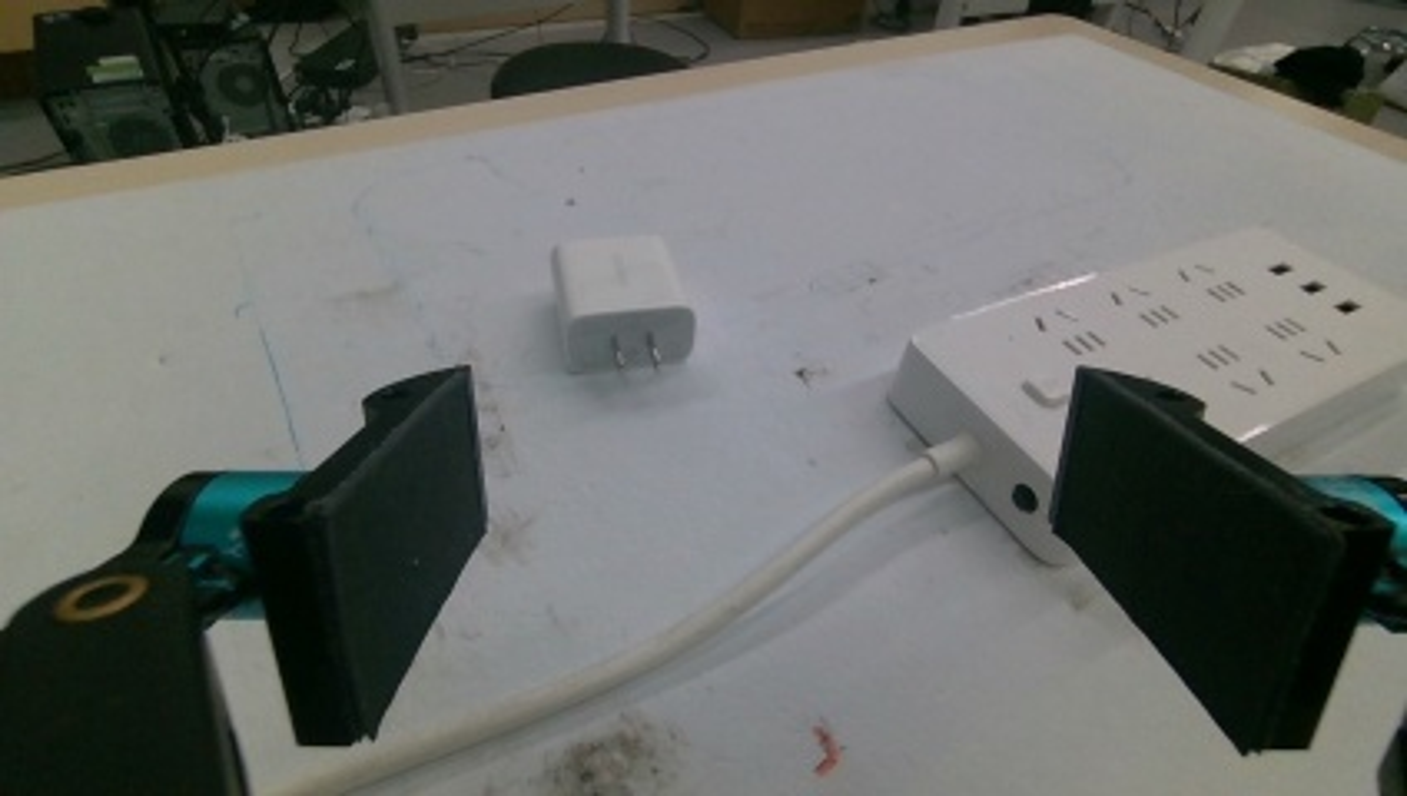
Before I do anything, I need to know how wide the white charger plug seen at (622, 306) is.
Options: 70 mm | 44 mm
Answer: 44 mm
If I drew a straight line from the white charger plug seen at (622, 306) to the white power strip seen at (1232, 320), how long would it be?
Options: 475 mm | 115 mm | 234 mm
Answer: 234 mm
